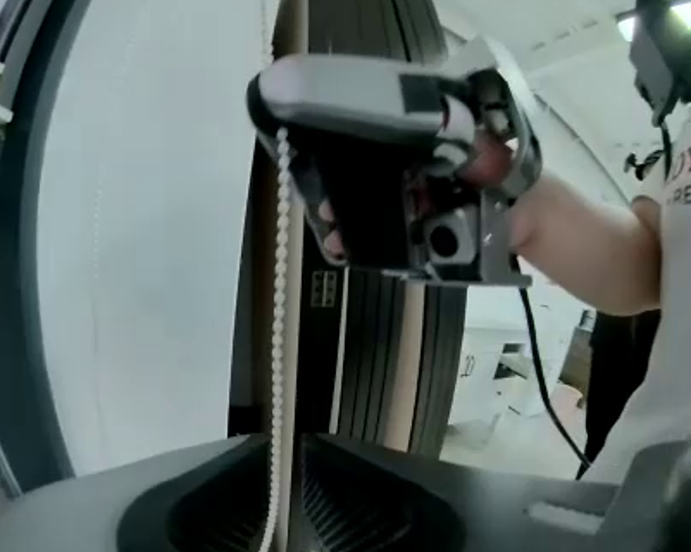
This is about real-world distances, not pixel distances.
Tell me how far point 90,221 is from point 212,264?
0.485ft

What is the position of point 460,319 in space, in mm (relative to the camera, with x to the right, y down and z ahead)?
(287, 102, 640)

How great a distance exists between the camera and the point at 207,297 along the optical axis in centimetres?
25.4

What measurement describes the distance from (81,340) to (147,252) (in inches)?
5.35

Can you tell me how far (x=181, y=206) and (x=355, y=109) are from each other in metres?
0.226

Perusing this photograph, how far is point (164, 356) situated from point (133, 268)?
10.5cm

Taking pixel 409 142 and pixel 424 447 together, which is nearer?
pixel 409 142

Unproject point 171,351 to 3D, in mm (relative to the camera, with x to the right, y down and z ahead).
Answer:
(-189, 81, 235)

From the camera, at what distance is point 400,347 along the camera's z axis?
578mm

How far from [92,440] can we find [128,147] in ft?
1.205

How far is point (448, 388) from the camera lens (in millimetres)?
663

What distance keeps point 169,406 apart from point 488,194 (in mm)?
352

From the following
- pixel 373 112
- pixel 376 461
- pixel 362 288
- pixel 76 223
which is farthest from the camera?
pixel 362 288

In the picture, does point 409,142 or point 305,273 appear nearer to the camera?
point 409,142

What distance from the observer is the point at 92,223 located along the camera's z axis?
194 mm

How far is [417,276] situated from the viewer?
0.184 meters

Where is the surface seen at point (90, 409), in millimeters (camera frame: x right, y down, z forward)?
(-300, 157, 189)

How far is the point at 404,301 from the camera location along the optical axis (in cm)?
56.3

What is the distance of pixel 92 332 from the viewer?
199 millimetres

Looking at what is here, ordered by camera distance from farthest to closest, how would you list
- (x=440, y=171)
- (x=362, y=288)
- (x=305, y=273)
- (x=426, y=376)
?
(x=426, y=376) → (x=362, y=288) → (x=305, y=273) → (x=440, y=171)

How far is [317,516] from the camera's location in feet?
0.268

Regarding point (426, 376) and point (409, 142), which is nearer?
point (409, 142)

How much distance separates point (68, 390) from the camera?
17.9cm
